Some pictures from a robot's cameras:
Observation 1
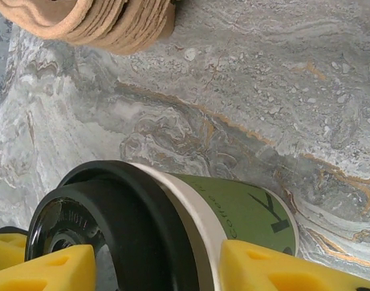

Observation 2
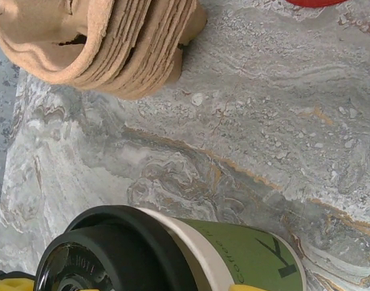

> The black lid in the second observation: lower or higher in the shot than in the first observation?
lower
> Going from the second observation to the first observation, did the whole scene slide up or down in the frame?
up
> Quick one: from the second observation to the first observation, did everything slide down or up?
up
